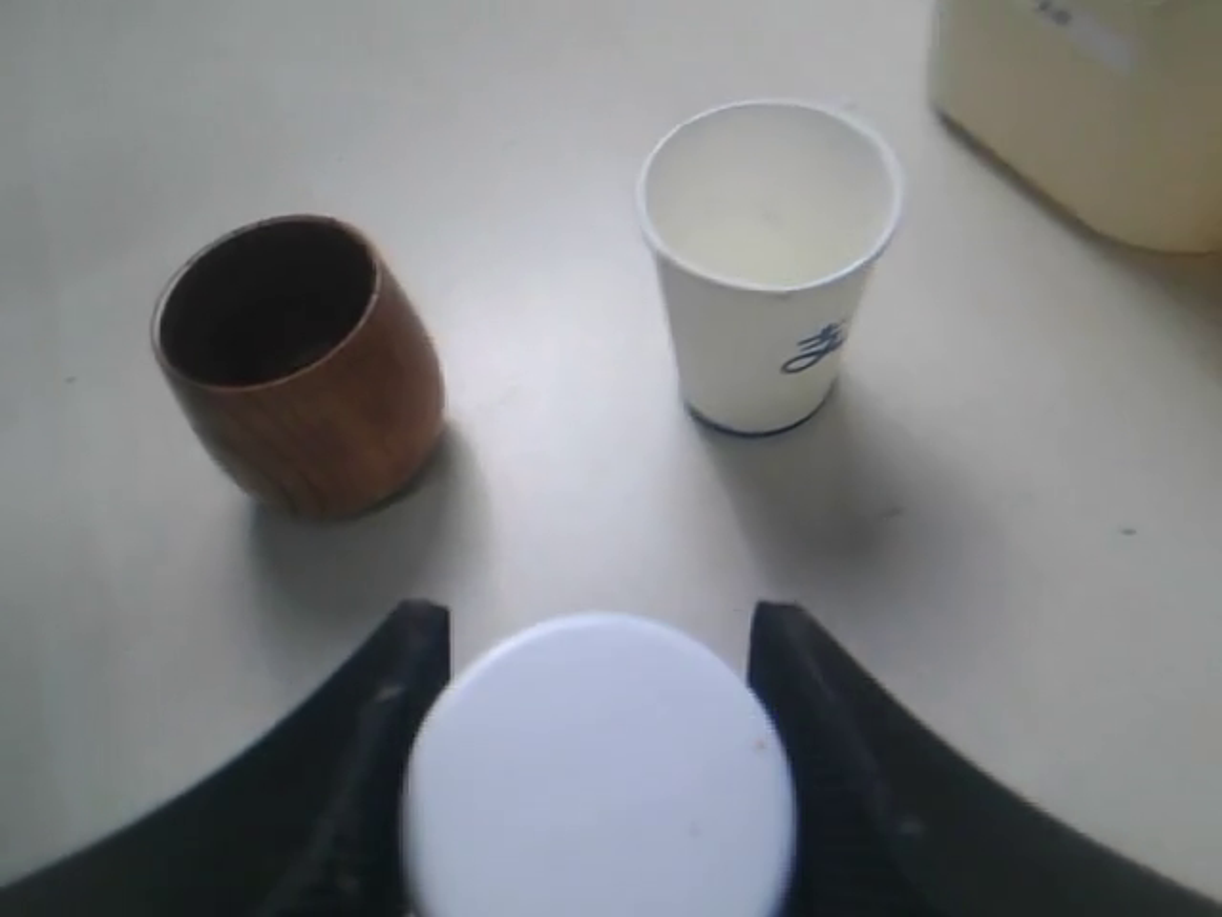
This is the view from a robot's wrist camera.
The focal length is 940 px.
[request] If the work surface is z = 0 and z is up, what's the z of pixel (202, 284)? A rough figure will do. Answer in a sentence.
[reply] Its height is 7cm.
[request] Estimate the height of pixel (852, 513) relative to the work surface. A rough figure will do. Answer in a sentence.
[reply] It's 0cm up.
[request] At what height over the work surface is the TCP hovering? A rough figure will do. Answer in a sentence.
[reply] I'd estimate 15cm.
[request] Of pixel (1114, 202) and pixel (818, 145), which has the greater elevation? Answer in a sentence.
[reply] It's pixel (818, 145).
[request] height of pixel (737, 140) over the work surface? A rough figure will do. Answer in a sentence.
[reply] It's 8cm up.
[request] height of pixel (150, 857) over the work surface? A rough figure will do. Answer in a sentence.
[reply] Its height is 20cm.
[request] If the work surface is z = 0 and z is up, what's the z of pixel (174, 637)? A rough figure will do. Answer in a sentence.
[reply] Its height is 0cm.
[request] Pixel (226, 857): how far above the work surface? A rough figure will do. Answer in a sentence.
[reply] It's 20cm up.
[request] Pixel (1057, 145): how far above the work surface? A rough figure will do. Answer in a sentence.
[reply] Its height is 3cm.
